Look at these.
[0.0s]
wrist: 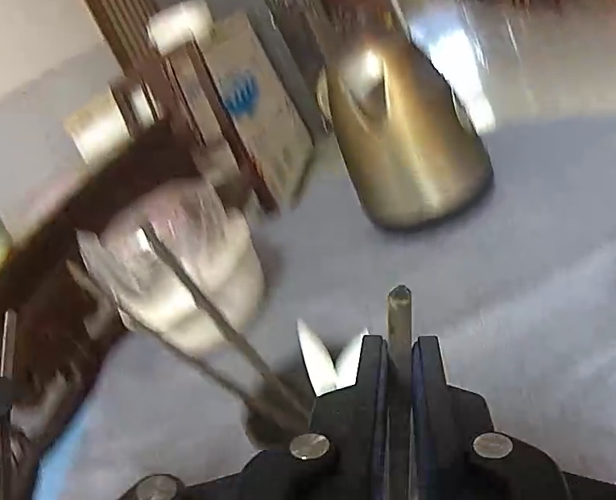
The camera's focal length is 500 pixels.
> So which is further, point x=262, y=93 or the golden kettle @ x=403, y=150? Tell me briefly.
Point x=262, y=93 is farther.
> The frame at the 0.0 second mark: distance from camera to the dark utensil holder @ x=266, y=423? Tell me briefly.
Close to 0.28 m.
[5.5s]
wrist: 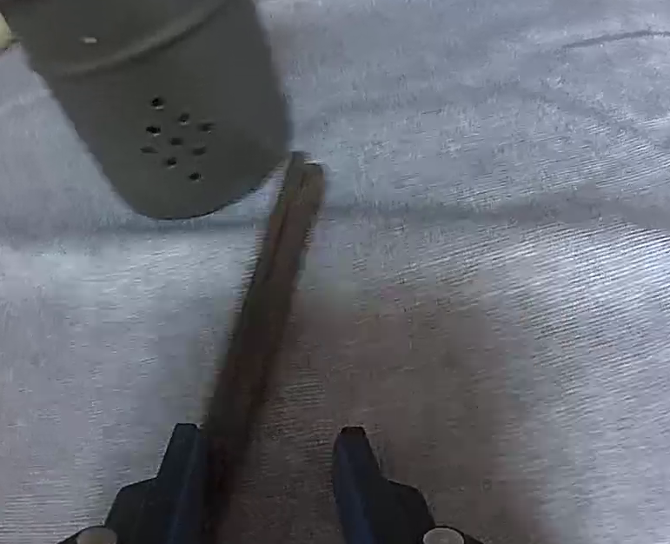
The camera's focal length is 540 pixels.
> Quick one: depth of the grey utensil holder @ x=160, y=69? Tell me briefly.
Maybe 0.13 m.
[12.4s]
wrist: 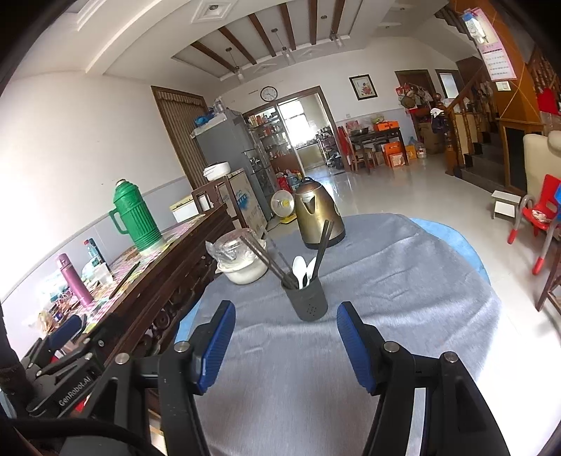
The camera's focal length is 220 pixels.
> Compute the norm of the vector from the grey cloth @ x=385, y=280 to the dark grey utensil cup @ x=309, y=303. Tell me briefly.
Looks like 0.20 m.
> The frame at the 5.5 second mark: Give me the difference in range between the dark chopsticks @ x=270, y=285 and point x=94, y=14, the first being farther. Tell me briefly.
It's 0.04 m farther away.
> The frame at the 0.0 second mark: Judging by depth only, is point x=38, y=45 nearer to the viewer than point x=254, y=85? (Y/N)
Y.
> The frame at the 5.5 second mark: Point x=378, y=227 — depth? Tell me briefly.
Looks like 0.17 m.
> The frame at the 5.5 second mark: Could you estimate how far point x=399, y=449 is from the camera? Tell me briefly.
Its depth is about 0.13 m.
